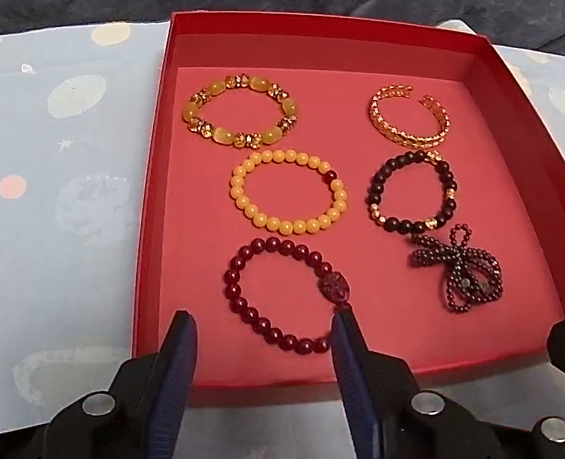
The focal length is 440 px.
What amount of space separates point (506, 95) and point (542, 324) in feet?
0.53

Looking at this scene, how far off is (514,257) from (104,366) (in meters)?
0.24

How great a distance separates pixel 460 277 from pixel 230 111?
176mm

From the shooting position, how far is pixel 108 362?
0.612 feet

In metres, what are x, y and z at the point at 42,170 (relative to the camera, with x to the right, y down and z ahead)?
(-0.146, -0.035, 0.238)

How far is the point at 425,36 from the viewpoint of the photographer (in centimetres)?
29.4

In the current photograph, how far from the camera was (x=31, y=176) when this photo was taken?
23.4cm

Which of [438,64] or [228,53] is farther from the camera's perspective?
[438,64]

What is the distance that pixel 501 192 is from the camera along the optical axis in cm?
27.2

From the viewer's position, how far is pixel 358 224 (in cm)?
24.5

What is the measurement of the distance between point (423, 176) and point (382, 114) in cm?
5.7

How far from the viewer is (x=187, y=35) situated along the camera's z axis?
27.8 centimetres

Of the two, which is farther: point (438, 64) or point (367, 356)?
point (438, 64)

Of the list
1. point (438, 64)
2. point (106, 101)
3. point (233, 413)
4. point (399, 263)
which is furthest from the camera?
point (438, 64)

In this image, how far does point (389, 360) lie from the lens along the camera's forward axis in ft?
0.32

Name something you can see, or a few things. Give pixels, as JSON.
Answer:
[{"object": "dark red bracelet", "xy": [287, 296]}]

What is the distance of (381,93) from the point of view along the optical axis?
0.975 feet

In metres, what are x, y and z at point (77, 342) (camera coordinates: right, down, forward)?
(-0.097, 0.055, 0.189)
